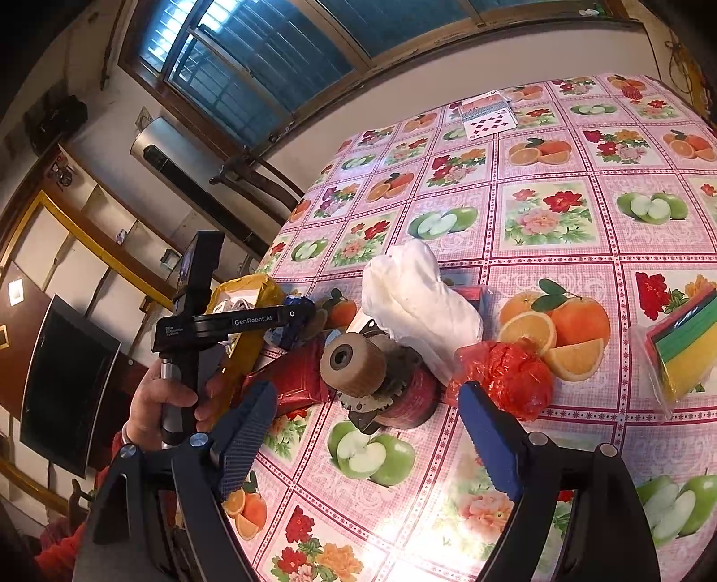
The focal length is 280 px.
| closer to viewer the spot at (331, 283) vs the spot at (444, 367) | spot at (444, 367) |
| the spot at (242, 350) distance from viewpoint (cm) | 33.9 |
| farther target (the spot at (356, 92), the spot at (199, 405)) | spot at (356, 92) |
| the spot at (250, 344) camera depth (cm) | 35.0 |
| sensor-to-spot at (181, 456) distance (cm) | 6.3 |
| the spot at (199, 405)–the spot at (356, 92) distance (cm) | 146.2 |
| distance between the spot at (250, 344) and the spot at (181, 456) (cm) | 30.4 |
